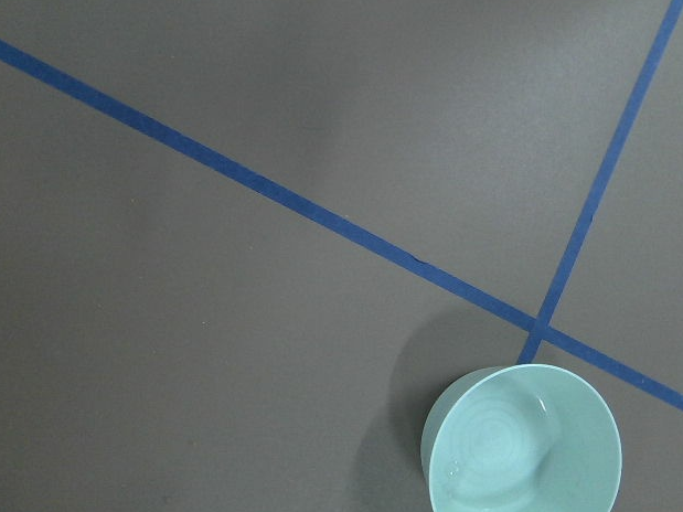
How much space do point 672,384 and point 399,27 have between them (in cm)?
30.2

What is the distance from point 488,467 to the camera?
0.323 m

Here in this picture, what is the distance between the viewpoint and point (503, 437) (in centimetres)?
32.5

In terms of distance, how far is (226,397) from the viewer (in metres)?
0.300

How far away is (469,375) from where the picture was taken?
0.312m

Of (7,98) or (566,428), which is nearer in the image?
(7,98)

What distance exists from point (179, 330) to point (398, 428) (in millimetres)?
146

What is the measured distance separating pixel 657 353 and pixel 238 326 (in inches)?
11.09

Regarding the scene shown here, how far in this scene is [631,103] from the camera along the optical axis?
345 mm

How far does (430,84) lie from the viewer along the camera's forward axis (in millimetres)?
321

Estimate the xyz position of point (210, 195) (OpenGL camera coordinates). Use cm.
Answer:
(-7.6, 3.5, -29.9)

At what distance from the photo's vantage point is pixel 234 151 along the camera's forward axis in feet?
0.987

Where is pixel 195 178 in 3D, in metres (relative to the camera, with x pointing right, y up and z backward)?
(-0.084, 0.045, -0.297)

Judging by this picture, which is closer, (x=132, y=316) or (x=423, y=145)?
(x=132, y=316)

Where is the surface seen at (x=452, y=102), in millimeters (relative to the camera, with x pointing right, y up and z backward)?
(70, 97, -324)

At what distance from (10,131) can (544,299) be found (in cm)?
33.3

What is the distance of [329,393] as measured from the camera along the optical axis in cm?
31.0

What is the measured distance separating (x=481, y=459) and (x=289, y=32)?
288mm

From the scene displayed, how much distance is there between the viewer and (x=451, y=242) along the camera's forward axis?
324 millimetres

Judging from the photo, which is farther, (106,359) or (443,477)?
(443,477)

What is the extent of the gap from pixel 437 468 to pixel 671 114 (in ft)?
0.937
